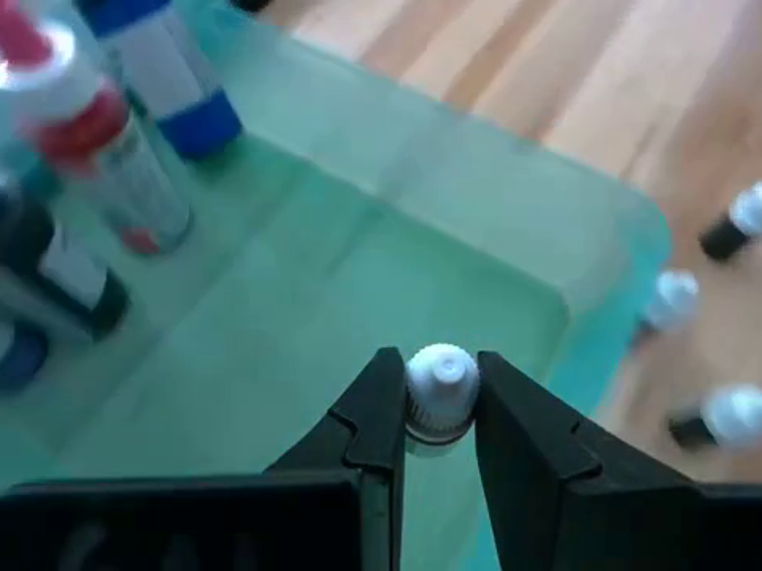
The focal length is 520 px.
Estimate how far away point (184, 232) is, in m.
0.24
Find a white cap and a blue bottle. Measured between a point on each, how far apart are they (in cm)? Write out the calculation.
White cap: pixel (442, 367), depth ~ 9.4 cm
Blue bottle: pixel (159, 64), depth ~ 21.6 cm
Offset across the image ~ 15.6 cm
Depth offset = 21.6 - 9.4 = 12.2 cm
Distance = sqrt(offset across the image**2 + depth offset**2) = sqrt(15.6**2 + 12.2**2) = 19.8 cm
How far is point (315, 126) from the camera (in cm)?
27.1
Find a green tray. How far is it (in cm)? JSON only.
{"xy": [399, 230], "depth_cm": 24.7}
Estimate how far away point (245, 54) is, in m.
0.29
